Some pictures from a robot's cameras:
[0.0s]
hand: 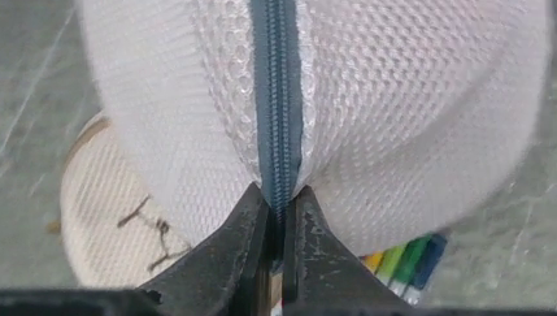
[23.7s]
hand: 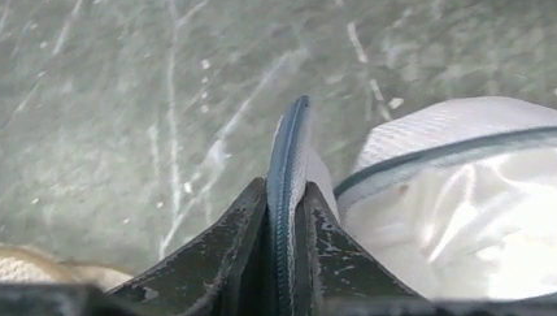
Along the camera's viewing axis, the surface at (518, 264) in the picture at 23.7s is 257 mm out.
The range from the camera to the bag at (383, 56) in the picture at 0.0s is 142 mm.
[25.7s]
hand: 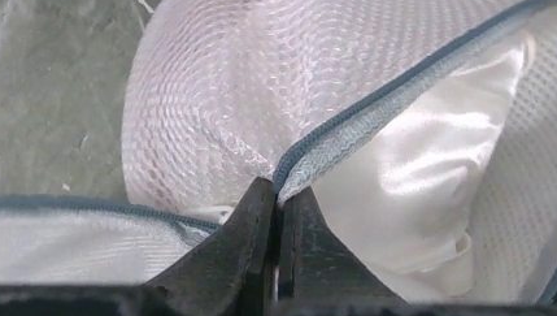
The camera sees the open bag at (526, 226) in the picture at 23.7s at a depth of 256 mm.
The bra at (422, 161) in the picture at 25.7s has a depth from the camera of 236 mm.
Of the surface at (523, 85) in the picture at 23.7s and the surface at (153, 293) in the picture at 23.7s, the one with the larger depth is the surface at (523, 85) in the picture at 23.7s.
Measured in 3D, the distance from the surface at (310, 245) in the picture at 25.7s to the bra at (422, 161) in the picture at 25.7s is 150 mm.
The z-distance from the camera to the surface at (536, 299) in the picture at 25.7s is 216 mm.
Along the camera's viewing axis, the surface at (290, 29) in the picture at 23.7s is 377 mm out.
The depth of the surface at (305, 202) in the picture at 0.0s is 123 mm.
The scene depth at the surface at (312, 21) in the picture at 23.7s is 378 mm.
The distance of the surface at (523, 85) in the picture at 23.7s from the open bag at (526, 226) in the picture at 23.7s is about 143 mm.
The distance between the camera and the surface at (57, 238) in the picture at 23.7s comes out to 354 mm.
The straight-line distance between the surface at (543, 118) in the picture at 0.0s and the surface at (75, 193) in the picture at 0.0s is 330 mm.
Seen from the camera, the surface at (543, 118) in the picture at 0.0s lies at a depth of 393 mm.
